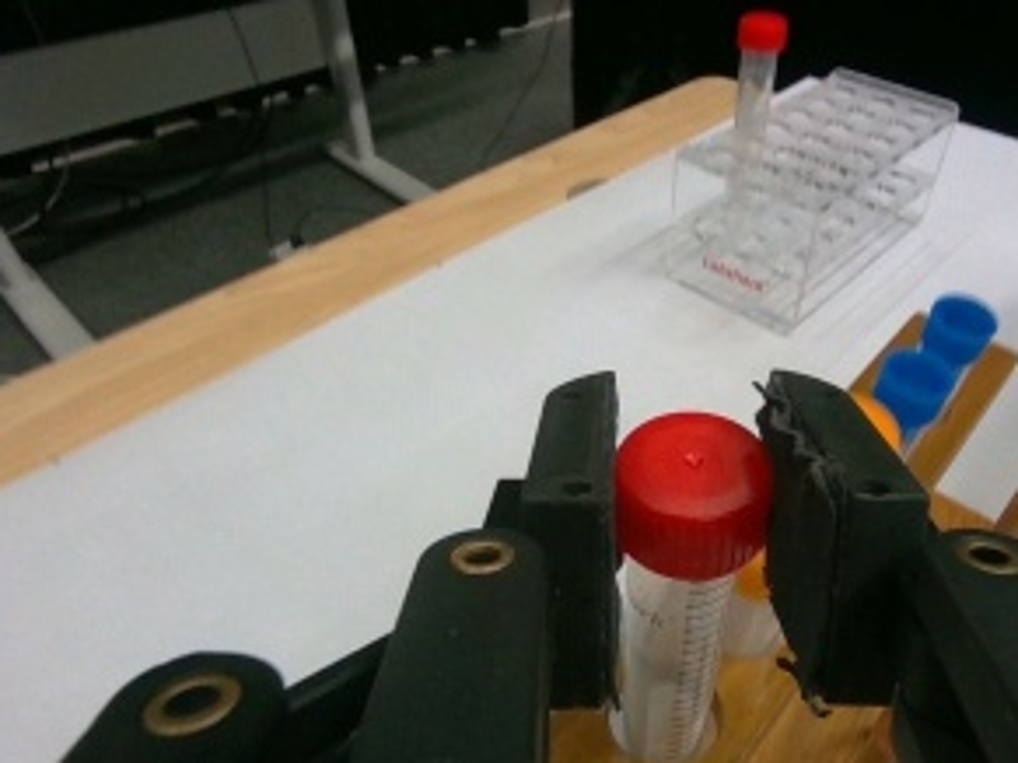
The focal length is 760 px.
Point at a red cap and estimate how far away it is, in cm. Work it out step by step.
Pixel: (694, 474)
Opposite edges: (694, 414), (694, 579)
Size in the image = 579 − 414 = 165 px
True size ≈ 2.1 cm
Depth = focal length × true size ÷ size in the image = 760 × 2.1 ÷ 165 = 9.7 cm
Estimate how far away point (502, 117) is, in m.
2.09
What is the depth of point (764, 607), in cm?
14.1
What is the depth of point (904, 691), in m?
0.08
